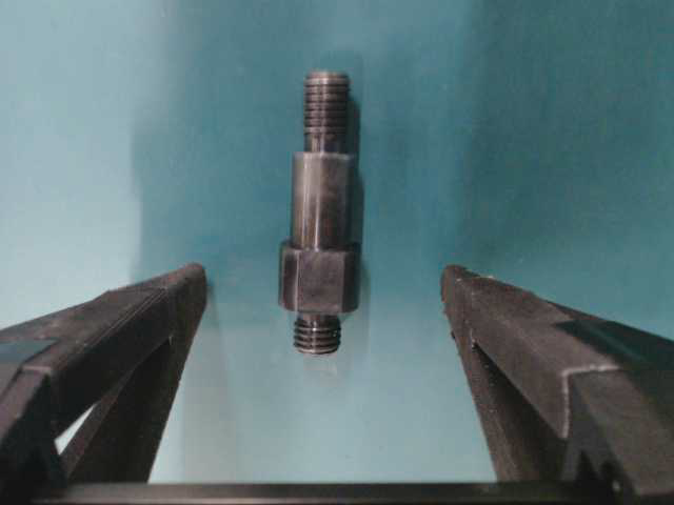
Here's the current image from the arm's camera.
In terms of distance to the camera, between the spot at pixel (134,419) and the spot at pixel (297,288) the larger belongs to the spot at pixel (297,288).
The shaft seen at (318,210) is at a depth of 0.155 m.
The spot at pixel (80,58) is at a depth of 0.158 m.
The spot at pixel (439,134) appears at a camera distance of 0.165 m.
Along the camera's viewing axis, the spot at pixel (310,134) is 0.154 m out.
